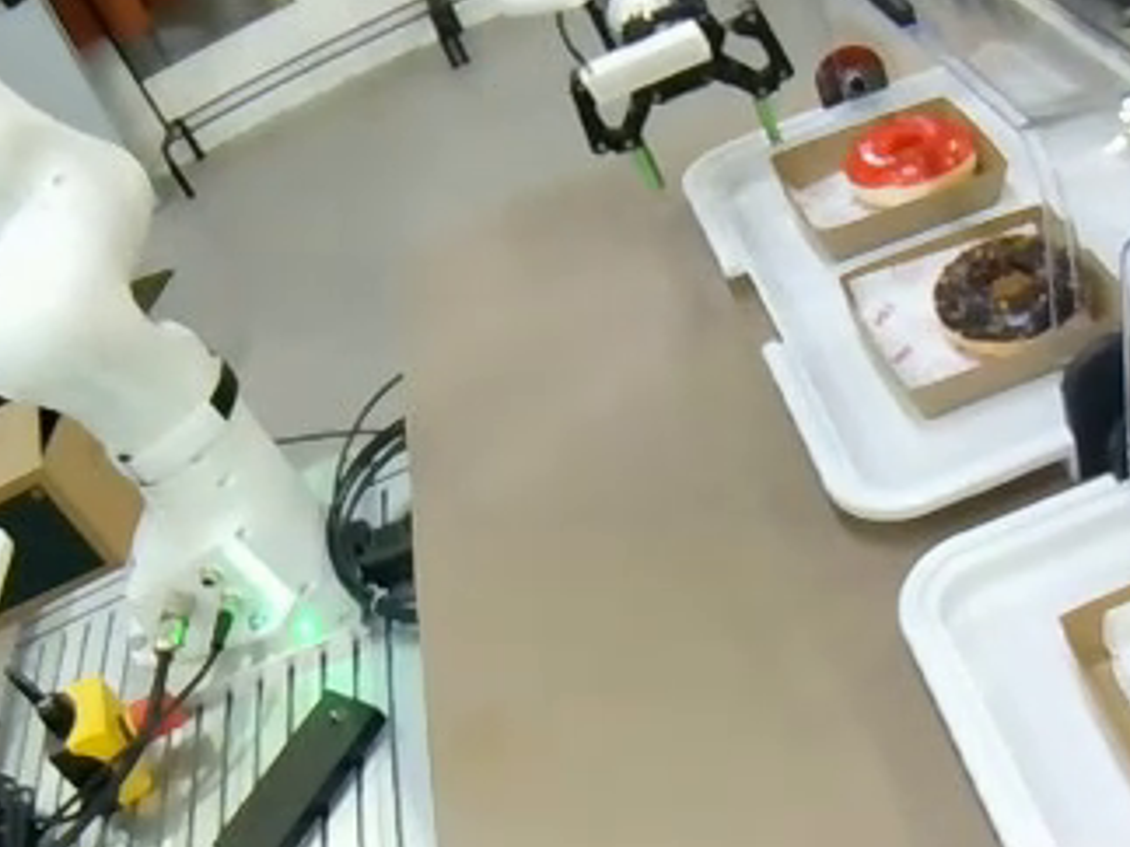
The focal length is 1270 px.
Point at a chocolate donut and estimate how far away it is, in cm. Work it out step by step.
Pixel: (1002, 292)
Edge pixels: (938, 315), (1076, 265)
Size in pixels = sqrt((1076 - 938)^2 + (315 - 265)^2) = 147 px
Actual size: about 8.8 cm
Depth = focal length * actual size / size in pixels = 1270 * 8.8 / 147 = 76.0 cm
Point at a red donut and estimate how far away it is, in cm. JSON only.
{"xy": [904, 159], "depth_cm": 84.5}
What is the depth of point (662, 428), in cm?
78.4
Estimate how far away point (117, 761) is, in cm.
90.2
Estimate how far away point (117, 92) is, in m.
3.569
